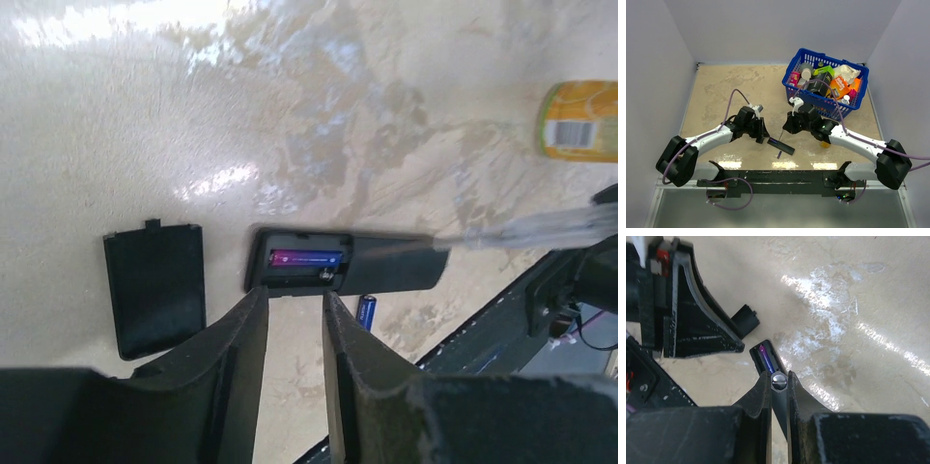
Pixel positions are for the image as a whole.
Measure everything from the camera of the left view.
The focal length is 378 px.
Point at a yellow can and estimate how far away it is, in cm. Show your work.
Position in the image: (578, 119)
Endpoints: (577, 81), (577, 160)
Size in the image = 160 - 81 = 79 px
Real size ~ 6.3 cm
Distance from the camera = focal length * real size / size in the image = 378 * 6.3 / 79 = 30.1 cm
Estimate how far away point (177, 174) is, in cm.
15.8
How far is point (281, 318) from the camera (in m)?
0.21
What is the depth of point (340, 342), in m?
0.09
